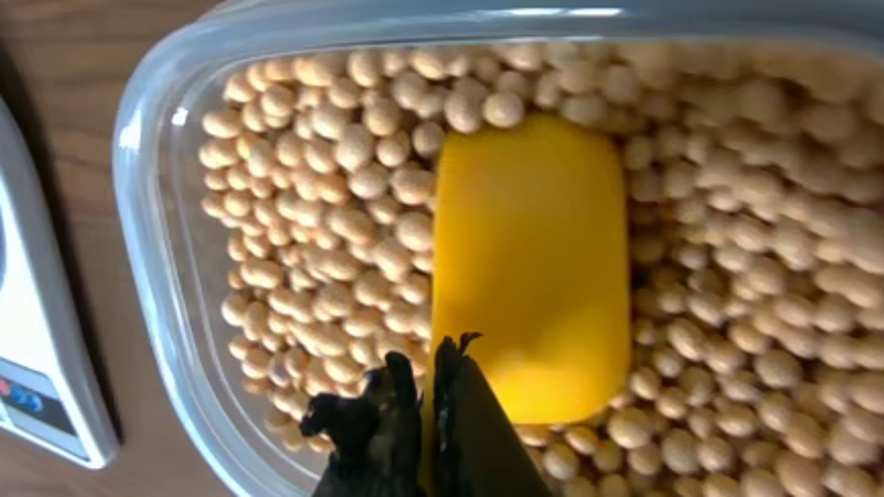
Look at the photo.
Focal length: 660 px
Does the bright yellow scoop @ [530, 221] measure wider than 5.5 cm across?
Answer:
no
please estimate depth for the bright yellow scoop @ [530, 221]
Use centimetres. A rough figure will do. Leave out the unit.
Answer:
11
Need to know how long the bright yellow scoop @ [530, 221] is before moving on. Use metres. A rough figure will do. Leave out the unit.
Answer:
0.05
